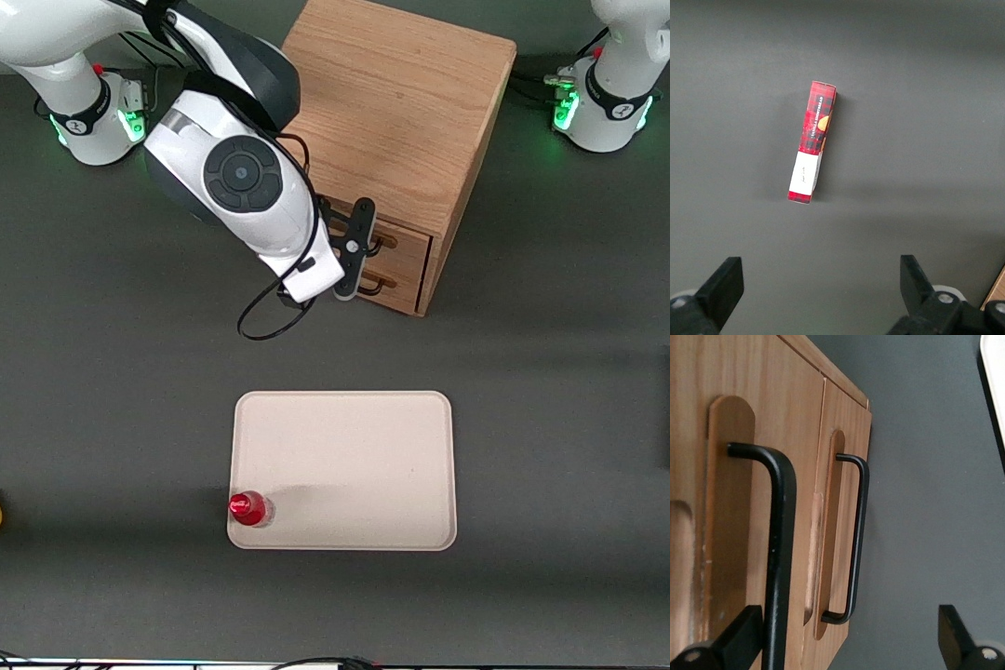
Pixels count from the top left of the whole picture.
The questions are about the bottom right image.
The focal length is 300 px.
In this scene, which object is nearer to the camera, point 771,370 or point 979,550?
point 771,370

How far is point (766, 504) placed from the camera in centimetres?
17.8

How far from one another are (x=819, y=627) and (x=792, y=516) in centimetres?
19.4

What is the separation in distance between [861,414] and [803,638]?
24.2 cm

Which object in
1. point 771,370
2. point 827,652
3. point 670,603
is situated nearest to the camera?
point 670,603

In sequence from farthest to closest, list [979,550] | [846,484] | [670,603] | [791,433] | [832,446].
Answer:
[979,550]
[846,484]
[832,446]
[791,433]
[670,603]

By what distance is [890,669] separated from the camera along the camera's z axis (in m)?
0.421

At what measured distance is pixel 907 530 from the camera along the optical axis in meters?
0.392

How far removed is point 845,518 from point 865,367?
20.8cm

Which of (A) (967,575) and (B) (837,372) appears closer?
(B) (837,372)

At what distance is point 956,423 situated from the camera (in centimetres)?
35.8

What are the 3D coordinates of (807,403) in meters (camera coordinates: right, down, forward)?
(-0.021, -0.071, 0.218)

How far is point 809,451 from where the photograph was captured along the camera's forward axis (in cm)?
22.9

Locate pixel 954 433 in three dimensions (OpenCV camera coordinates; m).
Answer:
(0.146, -0.087, 0.360)

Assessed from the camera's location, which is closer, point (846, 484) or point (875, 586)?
point (846, 484)

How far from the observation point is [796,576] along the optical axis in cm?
23.6

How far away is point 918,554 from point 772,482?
300 millimetres

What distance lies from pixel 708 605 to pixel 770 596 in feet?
0.096

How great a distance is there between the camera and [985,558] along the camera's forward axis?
36.1 centimetres

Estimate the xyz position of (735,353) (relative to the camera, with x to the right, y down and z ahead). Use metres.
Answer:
(-0.047, -0.069, 0.143)

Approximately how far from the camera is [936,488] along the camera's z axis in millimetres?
374

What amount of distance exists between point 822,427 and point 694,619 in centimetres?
16.5

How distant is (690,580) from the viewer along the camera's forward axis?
5.38 inches
